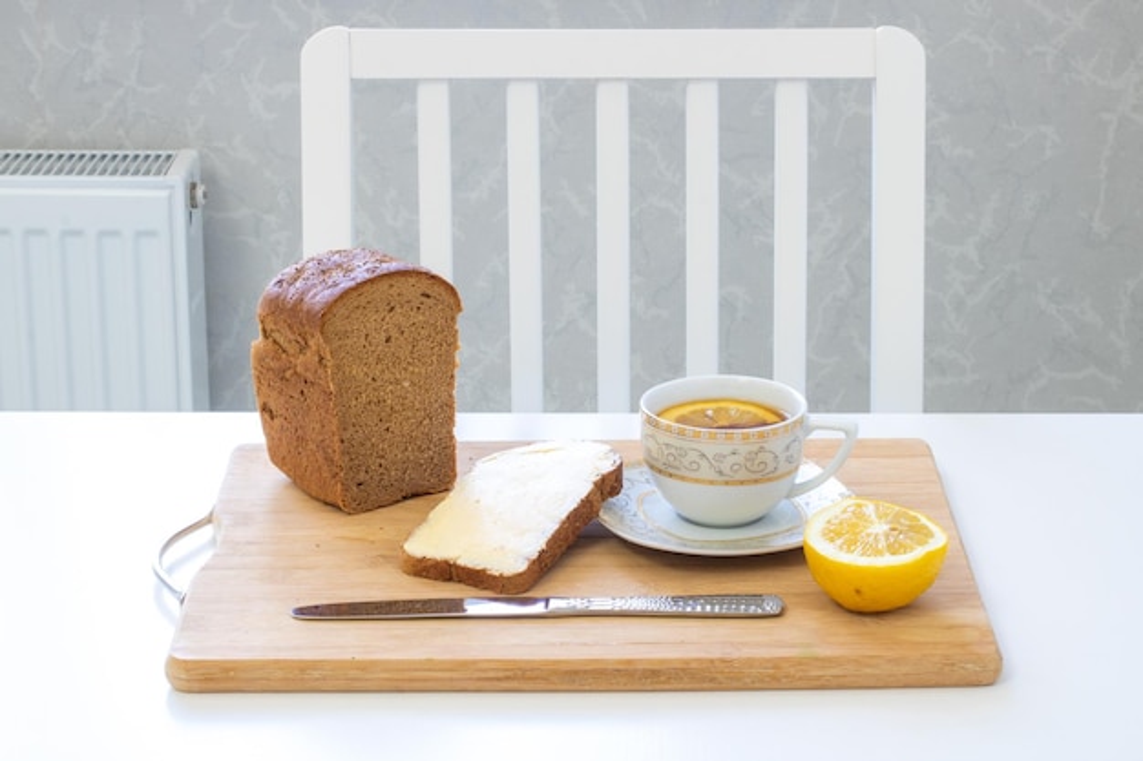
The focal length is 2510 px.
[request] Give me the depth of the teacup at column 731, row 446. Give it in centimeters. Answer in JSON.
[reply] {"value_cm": 116.4}
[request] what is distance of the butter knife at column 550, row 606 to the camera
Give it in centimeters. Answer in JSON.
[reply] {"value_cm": 110.7}
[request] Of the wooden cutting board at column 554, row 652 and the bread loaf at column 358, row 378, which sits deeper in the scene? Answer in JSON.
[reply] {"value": "bread loaf"}
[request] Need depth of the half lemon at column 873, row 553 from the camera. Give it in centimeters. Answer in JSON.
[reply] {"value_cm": 110.4}
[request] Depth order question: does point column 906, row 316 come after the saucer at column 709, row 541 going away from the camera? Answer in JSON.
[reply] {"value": true}
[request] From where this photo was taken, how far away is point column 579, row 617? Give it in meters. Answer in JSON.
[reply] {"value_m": 1.102}
